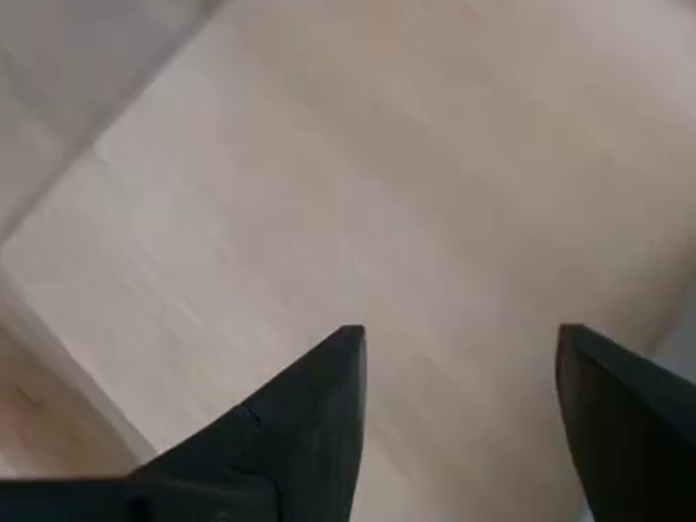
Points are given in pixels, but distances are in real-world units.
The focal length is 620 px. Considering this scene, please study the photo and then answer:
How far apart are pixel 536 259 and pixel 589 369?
15.1 cm

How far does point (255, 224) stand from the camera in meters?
0.26

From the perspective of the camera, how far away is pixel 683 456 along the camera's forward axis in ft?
0.21

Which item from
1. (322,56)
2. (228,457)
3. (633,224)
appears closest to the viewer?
(228,457)

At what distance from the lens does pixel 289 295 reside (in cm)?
25.5

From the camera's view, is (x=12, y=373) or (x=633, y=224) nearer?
(x=633, y=224)

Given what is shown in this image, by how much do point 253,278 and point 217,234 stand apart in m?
0.03

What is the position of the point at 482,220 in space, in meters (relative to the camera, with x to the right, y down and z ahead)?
(0.053, -0.016, 0.240)

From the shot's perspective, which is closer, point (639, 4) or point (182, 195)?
point (639, 4)

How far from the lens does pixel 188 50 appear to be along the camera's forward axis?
285mm

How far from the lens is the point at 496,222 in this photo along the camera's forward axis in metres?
0.24

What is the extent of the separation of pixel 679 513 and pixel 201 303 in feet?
0.73

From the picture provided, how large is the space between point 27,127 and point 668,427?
30.7cm

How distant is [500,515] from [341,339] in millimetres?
161

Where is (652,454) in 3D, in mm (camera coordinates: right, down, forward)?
(36, 23, 70)

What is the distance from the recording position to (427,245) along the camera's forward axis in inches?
9.59

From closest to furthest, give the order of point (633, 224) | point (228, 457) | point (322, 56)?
1. point (228, 457)
2. point (633, 224)
3. point (322, 56)

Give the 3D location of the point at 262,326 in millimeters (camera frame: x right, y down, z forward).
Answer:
(-34, 26, 256)

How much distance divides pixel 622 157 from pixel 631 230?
2.9 centimetres

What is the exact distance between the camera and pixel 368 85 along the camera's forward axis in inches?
10.15

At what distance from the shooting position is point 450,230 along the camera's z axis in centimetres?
24.2

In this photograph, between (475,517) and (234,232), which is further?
(234,232)

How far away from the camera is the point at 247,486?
5.7cm
